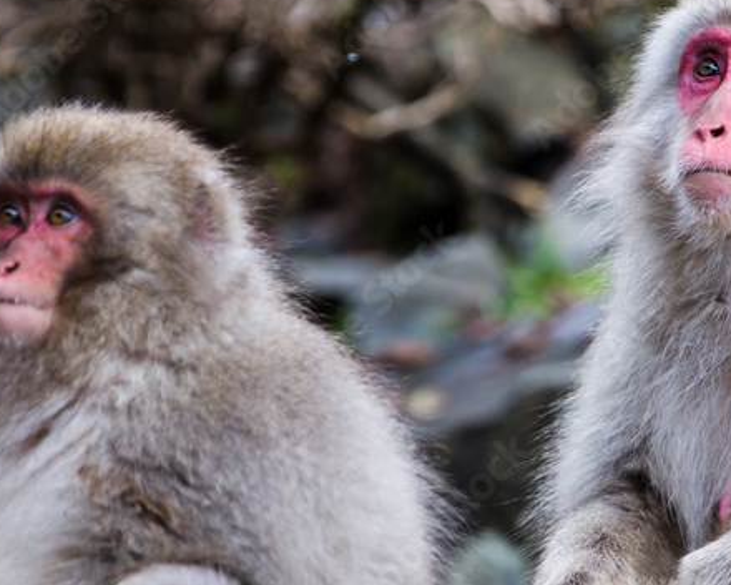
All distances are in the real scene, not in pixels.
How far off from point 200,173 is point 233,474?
69cm

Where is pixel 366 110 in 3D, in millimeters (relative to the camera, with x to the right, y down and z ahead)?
(11, -1142, 11221)

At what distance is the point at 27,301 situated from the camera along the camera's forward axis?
3.37 m

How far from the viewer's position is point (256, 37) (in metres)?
10.2

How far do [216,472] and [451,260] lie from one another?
6.77 metres

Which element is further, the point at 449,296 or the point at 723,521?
the point at 449,296

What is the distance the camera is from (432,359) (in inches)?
361

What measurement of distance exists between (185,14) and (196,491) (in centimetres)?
727

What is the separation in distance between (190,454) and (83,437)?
21cm

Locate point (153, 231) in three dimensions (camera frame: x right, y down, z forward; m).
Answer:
(-0.41, -0.12, 3.46)

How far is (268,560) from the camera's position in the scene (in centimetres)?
318

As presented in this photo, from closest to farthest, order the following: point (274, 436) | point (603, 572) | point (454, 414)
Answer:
point (274, 436), point (603, 572), point (454, 414)

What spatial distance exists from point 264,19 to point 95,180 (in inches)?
268

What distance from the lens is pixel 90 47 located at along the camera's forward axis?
1035 centimetres

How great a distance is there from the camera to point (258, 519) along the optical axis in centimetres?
319

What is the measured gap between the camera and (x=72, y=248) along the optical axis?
3.43 meters

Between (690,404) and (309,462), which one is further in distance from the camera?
(690,404)

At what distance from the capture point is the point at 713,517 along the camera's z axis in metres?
4.20

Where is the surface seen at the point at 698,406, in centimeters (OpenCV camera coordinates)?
(80, 27, 416)

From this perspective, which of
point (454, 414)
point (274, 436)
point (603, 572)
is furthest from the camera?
point (454, 414)

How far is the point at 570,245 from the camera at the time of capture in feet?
29.9

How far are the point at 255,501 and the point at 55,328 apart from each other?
0.53 meters

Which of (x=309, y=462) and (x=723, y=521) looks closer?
(x=309, y=462)
